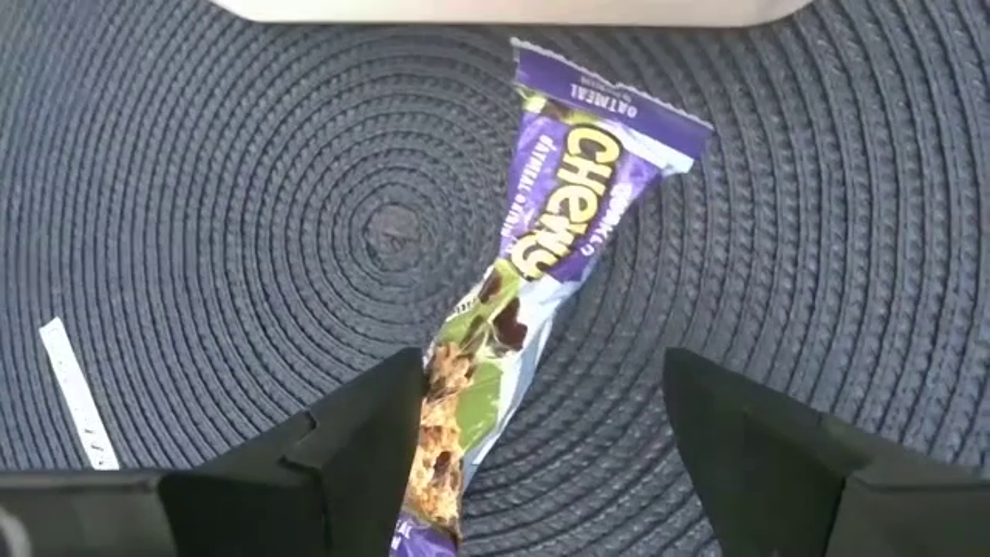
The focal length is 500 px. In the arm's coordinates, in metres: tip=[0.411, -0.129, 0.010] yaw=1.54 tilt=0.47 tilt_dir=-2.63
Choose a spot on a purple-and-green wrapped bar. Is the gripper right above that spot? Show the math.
Purple-and-green wrapped bar: at (532, 265)
Where the gripper would land: (559, 356)
Gap right in the image ≈ -0.003 m
Gap up in the image ≈ 0.022 m
Image right, in the arm's axes = (cos(yaw), sin(yaw)) = (cos(1.54), sin(1.54)) = (0.031, 1.000)
Image up, in the arm's axes = (-sin(yaw), cos(yaw)) = (-1.000, 0.031)
Move = gap right × image right + gap up × image up = -0.003 × (0.031, 1.000) + 0.022 × (-1.000, 0.031) = (-0.022, -0.002) m
Target = tip + move = (0.411, -0.129) + (-0.022, -0.002) = (0.389, -0.131) m
Length of the move = √((-0.022)² + (-0.002)²) = 0.022 m
Lined up (within 0.02 m)? 0.022 ≥ 0.02, so no
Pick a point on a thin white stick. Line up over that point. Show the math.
Thin white stick: at (78, 393)
Where the gripper would land: (559, 356)
Gap right in the image ≈ -0.163 m
Gap up in the image ≈ -0.017 m
Image right, in the arm's axes = (cos(yaw), sin(yaw)) = (cos(1.54), sin(1.54)) = (0.031, 1.000)
Image up, in the arm's axes = (-sin(yaw), cos(yaw)) = (-1.000, 0.031)
Move = gap right × image right + gap up × image up = -0.163 × (0.031, 1.000) + (-0.017) × (-1.000, 0.031) = (0.012, -0.164) m
Target = tip + move = (0.411, -0.129) + (0.012, -0.164) = (0.423, -0.293) m
Length of the move = √(0.012² + (-0.164)²) = 0.164 m
Lined up before moving (within 0.02 m)? 0.164 ≥ 0.02, so no
